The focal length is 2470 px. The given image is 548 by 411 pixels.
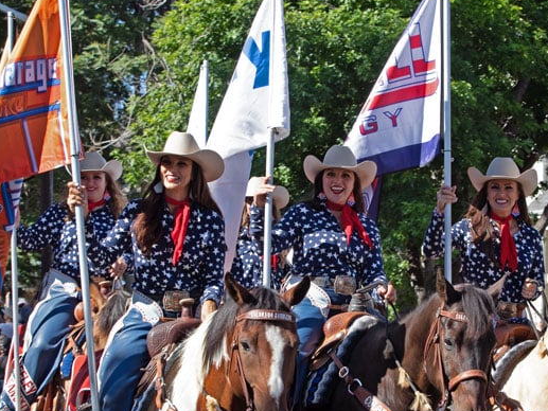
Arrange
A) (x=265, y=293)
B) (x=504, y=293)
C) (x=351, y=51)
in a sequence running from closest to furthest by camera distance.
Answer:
(x=265, y=293)
(x=504, y=293)
(x=351, y=51)

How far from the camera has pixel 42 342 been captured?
18.6m

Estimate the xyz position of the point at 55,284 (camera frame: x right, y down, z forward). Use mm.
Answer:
(-1738, 629, 19676)

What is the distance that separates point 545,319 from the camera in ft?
61.5

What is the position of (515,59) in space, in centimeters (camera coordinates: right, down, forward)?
(402, -242, 4100)

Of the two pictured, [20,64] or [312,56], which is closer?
[20,64]

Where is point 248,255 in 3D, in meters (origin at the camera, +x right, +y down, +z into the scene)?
(-0.19, 0.37, 18.12)

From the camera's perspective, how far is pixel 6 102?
52.3 feet

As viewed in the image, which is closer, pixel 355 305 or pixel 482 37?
pixel 355 305

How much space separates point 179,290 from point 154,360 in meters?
1.51

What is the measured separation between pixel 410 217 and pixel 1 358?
30.4 ft

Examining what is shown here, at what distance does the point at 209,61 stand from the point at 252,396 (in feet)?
92.9

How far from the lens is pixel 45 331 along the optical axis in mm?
18713

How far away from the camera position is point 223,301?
1469 cm

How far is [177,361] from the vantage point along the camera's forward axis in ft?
44.6

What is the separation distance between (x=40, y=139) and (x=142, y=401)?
9.34ft

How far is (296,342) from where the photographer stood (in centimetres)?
1239

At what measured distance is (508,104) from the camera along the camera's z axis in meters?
41.2

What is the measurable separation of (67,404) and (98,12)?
151 feet

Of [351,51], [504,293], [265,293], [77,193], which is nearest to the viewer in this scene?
[265,293]

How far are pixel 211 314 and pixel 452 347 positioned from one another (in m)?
1.39

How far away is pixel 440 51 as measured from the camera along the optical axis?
68.3 feet

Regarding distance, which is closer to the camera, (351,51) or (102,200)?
(102,200)
